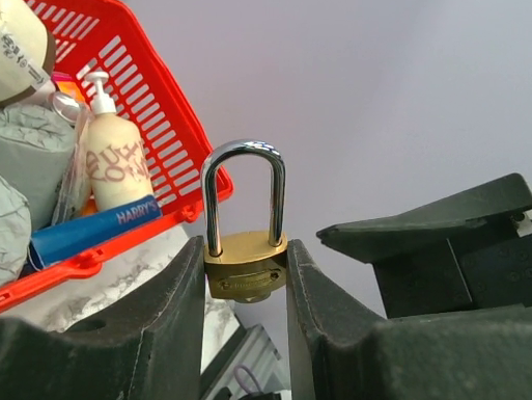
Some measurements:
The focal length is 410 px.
Q: How far into the scene is the brass padlock at pixel x=247, y=262, counting from the camera (m)? Digits only.
A: 0.14
Q: how long the brass padlock at pixel x=247, y=262 is (m)? Digits only.
A: 0.06
Q: Does the brass padlock at pixel x=247, y=262 measure less than 0.01 m from side to side?
A: no
